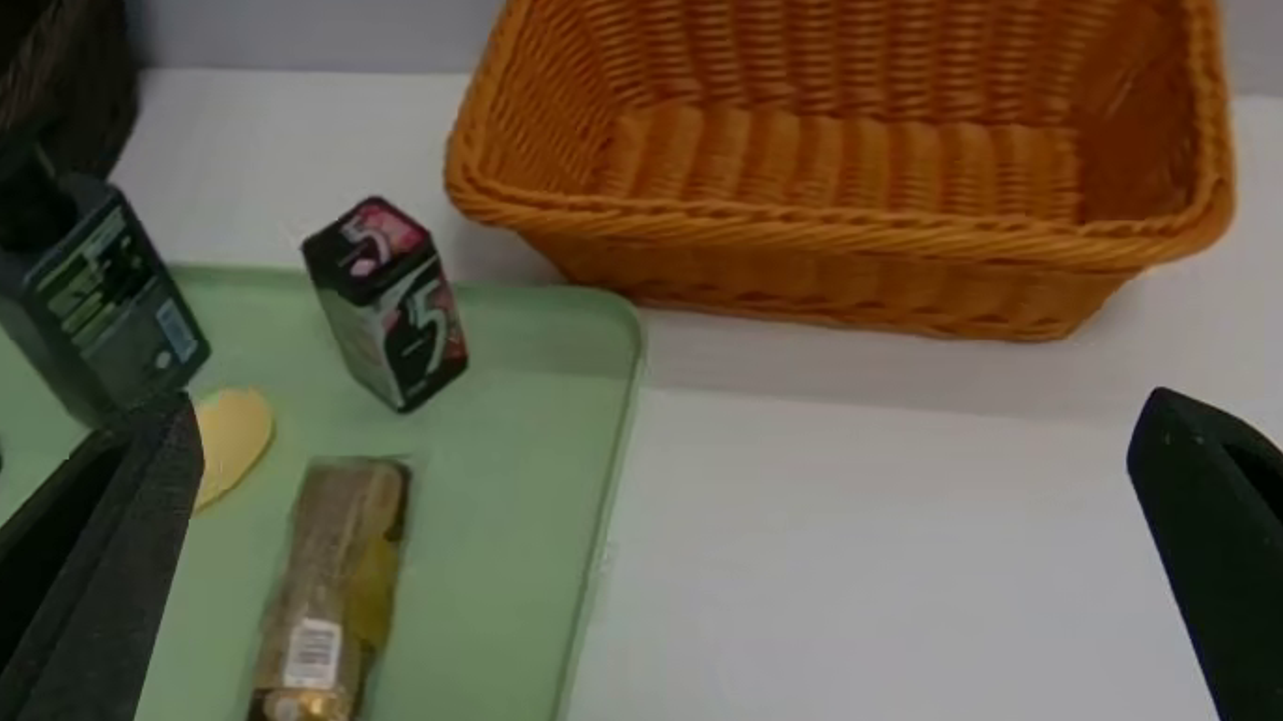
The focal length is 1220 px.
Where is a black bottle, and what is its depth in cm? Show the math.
Location: (70, 275)
Edge pixels: (4, 327), (143, 232)
Apparent size = √((143 − 4)² + (327 − 232)²) = 168 px
Real size ≈ 6.6 cm
Depth = focal length × real size ÷ apparent size = 1220 × 6.6 ÷ 168 = 47.9 cm
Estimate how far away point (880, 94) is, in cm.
57.1
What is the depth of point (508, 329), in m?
0.537
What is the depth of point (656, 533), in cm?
46.9
